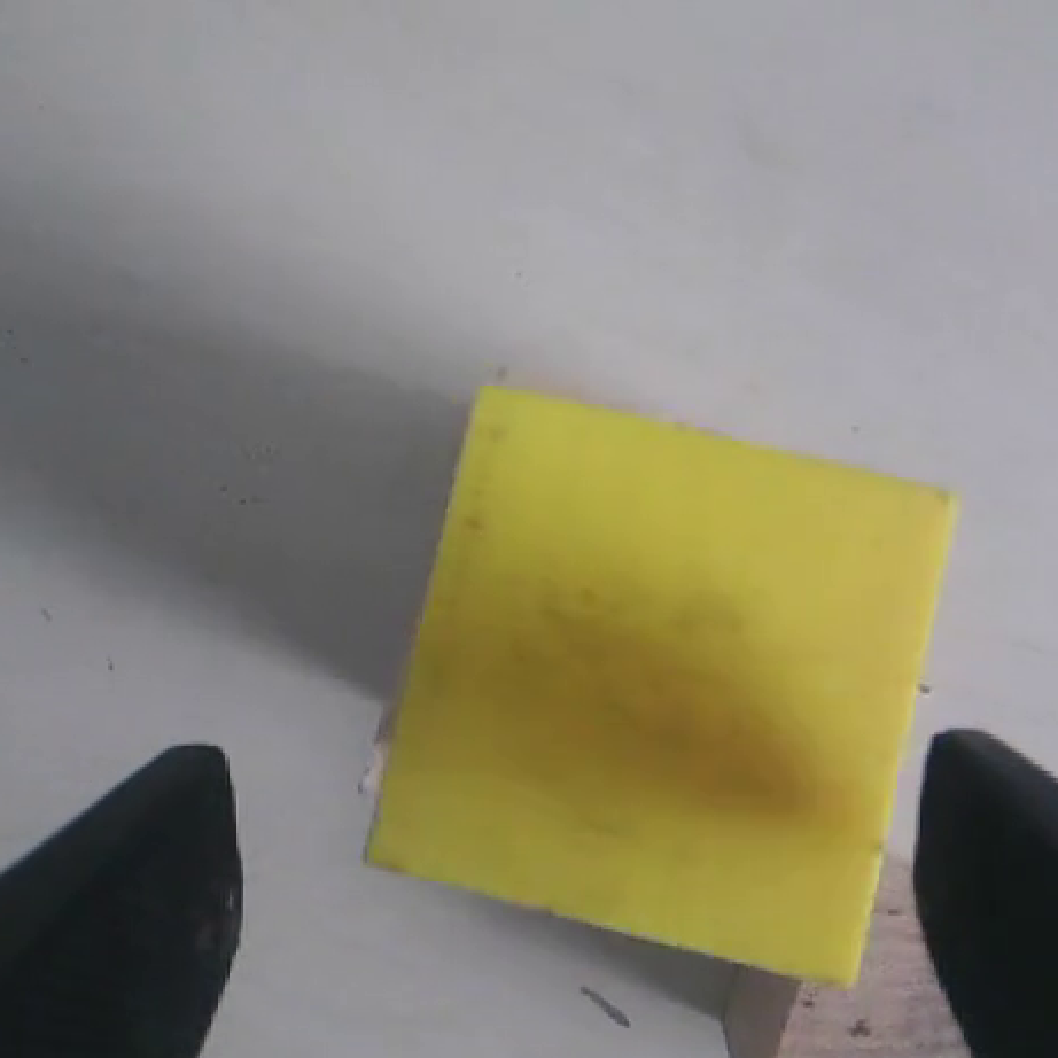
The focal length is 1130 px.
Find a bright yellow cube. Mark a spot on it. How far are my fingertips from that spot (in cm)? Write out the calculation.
Where the fingertips would meet: pixel (578, 824), depth ~ 12.0 cm
Bright yellow cube: pixel (655, 705), depth ~ 13.7 cm
Ahead = object depth - fingertip depth = 13.7 - 12.0 = 1.7 cm
Right of the fingertips ~ 1.0 cm
Down from the fingertips ~ -1.0 cm
Total distance = sqrt(ahead**2 + right**2 + down**2) = sqrt(1.7**2 + 1.0**2 + (-1.0)**2) = 2.2 cm
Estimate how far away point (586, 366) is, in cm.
27.9
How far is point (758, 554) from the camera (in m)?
0.138
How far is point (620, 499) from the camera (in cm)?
13.9
